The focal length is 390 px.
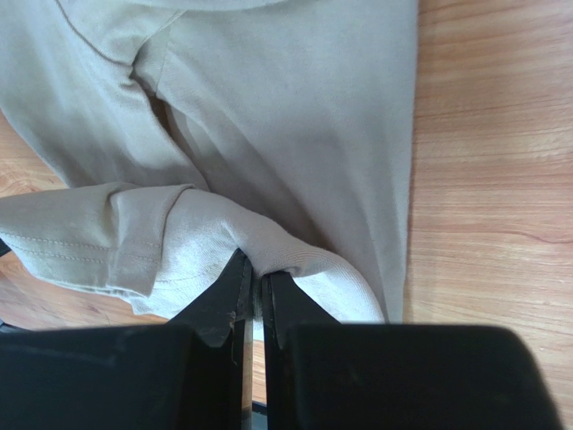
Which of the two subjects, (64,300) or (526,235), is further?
(64,300)

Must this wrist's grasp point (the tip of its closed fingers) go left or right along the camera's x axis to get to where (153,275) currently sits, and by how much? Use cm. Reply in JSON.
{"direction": "left", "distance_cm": 4.5}

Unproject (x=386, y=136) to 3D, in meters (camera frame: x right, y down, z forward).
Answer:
(0.039, -0.031, 0.153)

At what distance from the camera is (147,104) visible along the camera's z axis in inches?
6.78

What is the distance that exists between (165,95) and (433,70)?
0.112m

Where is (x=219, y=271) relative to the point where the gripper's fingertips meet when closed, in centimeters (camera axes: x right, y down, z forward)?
(-1.6, 0.6, 0.5)

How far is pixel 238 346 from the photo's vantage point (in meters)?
0.080

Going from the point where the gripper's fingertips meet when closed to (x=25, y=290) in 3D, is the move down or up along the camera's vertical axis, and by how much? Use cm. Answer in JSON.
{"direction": "down", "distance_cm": 8.0}

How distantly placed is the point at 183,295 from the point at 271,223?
54 millimetres

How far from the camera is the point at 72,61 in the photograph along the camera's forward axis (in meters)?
0.170

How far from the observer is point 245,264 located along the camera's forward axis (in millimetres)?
128

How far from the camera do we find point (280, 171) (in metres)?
0.178

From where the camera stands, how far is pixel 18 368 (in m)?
0.031

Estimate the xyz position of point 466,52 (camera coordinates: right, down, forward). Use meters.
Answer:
(0.057, -0.052, 0.126)

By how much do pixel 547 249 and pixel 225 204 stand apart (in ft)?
0.430

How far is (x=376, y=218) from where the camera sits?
0.179 metres

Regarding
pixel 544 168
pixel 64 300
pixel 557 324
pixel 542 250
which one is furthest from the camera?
pixel 64 300

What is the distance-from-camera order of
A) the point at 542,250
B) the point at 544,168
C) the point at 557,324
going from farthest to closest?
the point at 557,324
the point at 542,250
the point at 544,168

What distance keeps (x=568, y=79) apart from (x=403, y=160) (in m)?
0.056

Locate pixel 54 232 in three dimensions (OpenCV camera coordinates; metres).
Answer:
(-0.107, 0.008, 0.170)

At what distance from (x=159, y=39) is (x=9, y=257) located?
388mm

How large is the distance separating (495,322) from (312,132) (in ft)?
0.441

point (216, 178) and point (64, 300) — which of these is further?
point (64, 300)

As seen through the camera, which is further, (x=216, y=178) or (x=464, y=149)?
(x=216, y=178)

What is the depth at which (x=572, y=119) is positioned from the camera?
12.8 cm

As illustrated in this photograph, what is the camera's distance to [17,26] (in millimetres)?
168

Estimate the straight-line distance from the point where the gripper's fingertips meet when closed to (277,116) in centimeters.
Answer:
6.0
